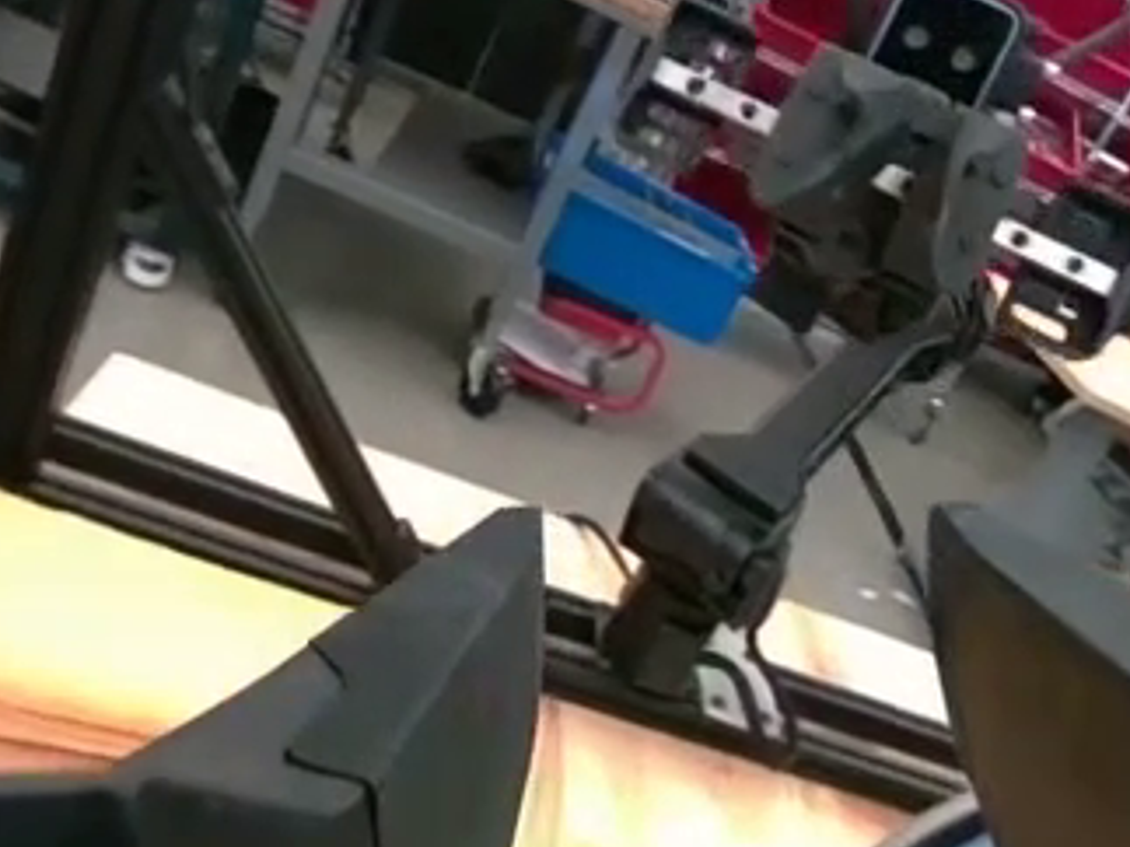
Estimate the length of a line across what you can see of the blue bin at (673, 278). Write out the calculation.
True size ≈ 31.1 cm
Edge pixels: (626, 311), (681, 197)
Size in the image = √((681 - 626)² + (311 - 197)²) = 127 px
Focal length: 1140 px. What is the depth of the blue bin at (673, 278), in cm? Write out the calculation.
Distance = focal length · true size / size in the image = 1140 · 31.1 / 127 = 279.2 cm
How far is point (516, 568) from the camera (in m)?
0.091
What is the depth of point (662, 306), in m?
2.605
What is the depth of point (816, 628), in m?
0.812
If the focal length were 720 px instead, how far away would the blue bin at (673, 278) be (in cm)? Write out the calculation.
Distance = focal length · true size / size in the image = 720 · 31.1 / 127 = 176.3 cm
